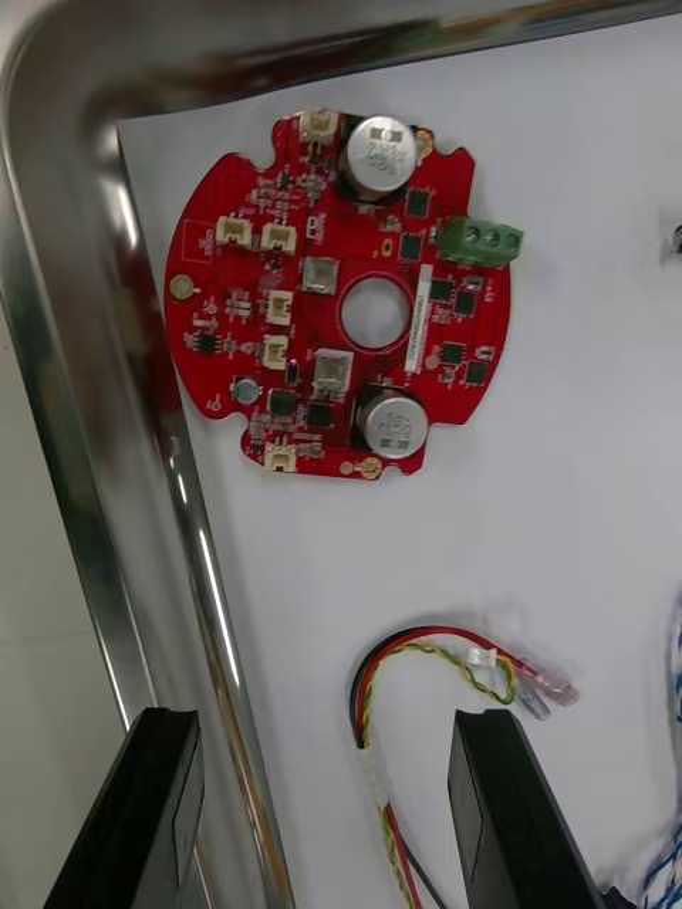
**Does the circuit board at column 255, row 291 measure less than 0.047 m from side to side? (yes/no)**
No.

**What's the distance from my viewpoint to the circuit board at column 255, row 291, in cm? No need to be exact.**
About 14 cm.

